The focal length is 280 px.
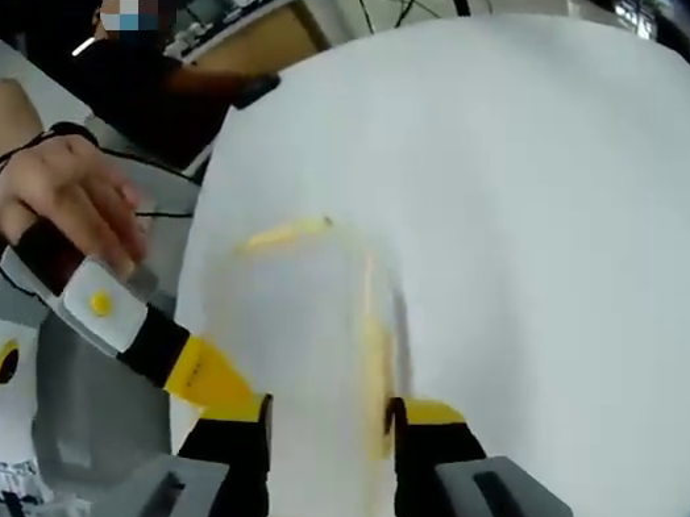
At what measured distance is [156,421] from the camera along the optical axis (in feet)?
0.766

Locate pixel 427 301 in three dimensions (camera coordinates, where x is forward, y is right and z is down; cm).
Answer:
(18.3, 5.6, 2.9)

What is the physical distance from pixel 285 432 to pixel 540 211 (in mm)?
257

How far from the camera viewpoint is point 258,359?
0.213 meters

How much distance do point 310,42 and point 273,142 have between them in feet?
6.316

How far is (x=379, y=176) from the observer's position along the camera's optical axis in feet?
0.779

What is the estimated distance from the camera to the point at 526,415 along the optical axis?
0.127 metres

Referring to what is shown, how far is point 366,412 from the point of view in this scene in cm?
16.7

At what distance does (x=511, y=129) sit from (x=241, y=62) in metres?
2.084

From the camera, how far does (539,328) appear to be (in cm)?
14.6

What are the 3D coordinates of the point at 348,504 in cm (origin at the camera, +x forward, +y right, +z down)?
(14.1, 0.6, 17.4)

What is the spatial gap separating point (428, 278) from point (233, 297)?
0.580 feet

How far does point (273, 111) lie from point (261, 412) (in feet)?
1.302

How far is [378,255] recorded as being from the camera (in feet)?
0.687

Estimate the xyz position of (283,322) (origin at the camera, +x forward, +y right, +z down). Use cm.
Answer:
(21.8, -4.9, 5.2)

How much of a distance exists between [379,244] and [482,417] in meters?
0.145

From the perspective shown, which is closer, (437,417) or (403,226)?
(437,417)

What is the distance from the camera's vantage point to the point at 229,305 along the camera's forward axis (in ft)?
0.811

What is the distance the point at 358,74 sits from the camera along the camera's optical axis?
321mm

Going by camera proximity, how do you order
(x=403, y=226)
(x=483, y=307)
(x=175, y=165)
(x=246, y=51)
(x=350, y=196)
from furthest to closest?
(x=246, y=51) > (x=175, y=165) > (x=350, y=196) > (x=403, y=226) > (x=483, y=307)

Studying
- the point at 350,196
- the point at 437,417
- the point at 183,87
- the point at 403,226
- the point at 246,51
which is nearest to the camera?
the point at 437,417

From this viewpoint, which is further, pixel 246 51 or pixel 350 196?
pixel 246 51

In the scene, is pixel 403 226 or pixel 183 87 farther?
pixel 183 87
